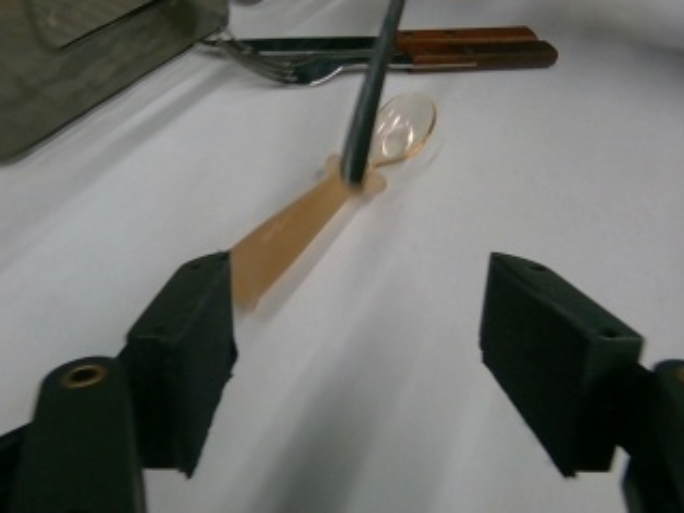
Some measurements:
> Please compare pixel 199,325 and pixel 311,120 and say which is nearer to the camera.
Pixel 199,325 is closest.
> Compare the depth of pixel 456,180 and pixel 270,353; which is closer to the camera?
Pixel 270,353 is nearer the lens.
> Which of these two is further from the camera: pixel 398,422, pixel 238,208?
I'd go with pixel 238,208.
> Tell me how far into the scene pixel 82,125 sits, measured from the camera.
It's 18.8 cm away.
